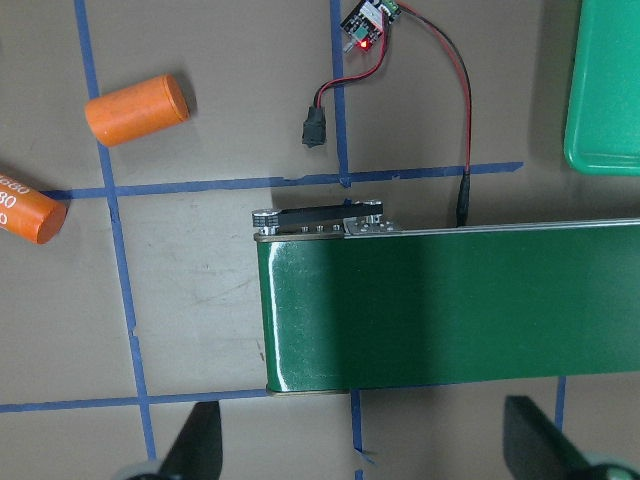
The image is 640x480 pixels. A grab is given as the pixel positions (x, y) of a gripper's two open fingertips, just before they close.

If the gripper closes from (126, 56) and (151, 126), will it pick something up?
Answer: No

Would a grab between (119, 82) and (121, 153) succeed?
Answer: Yes

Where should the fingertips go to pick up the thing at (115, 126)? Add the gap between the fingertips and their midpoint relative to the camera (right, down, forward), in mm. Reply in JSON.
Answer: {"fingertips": [[129, 77], [156, 145]], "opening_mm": 67, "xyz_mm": [-173, -125, 445]}

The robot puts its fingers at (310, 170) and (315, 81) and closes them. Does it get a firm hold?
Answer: Yes

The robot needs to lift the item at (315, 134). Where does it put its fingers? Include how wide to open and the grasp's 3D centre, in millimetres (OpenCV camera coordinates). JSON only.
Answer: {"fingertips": [[291, 126], [335, 126]], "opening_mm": 44, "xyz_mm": [-9, -114, 459]}

